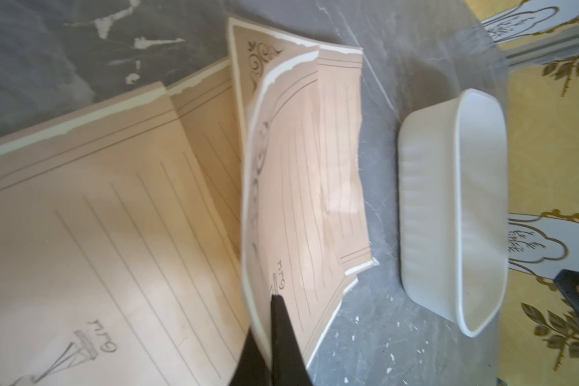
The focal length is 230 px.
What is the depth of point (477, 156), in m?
0.31
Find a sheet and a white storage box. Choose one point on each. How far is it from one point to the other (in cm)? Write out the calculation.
Sheet: at (86, 266), depth ≈ 11.1 cm
White storage box: at (453, 140), depth ≈ 21.0 cm
Difference in the image plane ≈ 26.8 cm
Depth difference = 21.0 - 11.1 = 9.9 cm
Total distance = √(difference in the image plane² + depth difference²) = √(26.8² + 9.9²) = 28.6 cm
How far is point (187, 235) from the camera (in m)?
0.13
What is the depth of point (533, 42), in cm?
52.9
